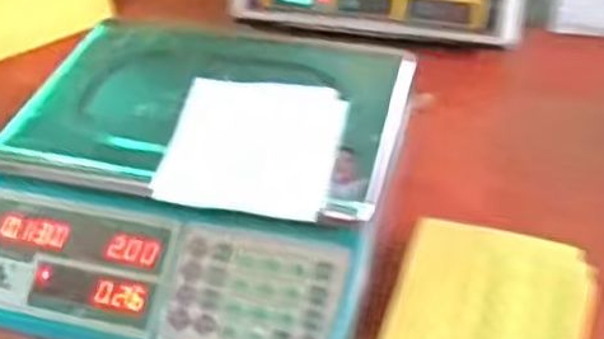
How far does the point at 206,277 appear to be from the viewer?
582mm

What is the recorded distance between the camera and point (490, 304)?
0.606 m

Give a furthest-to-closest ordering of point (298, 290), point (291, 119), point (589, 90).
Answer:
1. point (589, 90)
2. point (291, 119)
3. point (298, 290)

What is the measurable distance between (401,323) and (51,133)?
1.003 ft

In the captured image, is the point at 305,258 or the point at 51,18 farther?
the point at 51,18

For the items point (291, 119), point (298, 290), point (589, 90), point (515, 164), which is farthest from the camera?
point (589, 90)

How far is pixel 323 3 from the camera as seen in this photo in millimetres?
917

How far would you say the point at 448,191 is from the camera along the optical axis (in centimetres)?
73.4

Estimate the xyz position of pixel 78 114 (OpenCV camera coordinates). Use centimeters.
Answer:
(-18.1, -4.4, 67.7)

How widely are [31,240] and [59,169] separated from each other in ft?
0.204

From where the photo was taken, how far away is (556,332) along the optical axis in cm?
59.1

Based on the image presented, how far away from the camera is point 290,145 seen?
0.621 m

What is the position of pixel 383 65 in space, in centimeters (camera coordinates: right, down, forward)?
(6.9, -8.9, 72.1)

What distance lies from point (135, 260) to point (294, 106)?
0.170 metres

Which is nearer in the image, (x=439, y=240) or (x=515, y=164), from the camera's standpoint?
(x=439, y=240)

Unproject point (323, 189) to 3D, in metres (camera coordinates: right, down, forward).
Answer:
(0.015, 0.014, 0.592)

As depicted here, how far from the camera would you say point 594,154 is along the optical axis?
807 mm

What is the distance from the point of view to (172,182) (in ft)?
1.902

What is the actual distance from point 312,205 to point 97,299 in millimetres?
164

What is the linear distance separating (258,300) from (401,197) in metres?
0.195

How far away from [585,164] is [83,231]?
459 millimetres

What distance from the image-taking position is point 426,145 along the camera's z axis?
784mm

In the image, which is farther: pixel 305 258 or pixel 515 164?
pixel 515 164
